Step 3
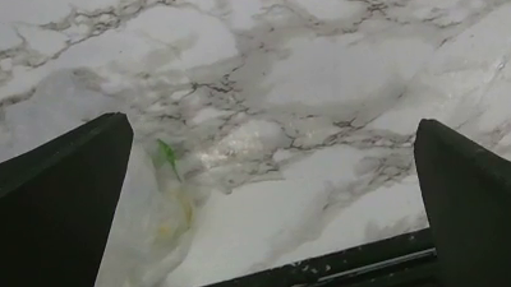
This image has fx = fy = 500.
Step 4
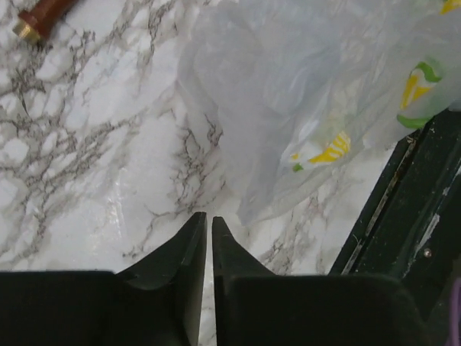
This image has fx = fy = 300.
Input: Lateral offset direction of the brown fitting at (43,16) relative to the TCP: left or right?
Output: left
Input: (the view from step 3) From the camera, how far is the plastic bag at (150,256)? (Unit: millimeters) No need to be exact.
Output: about 389 mm
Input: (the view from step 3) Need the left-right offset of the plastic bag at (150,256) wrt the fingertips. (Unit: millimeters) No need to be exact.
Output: 101 mm to the left
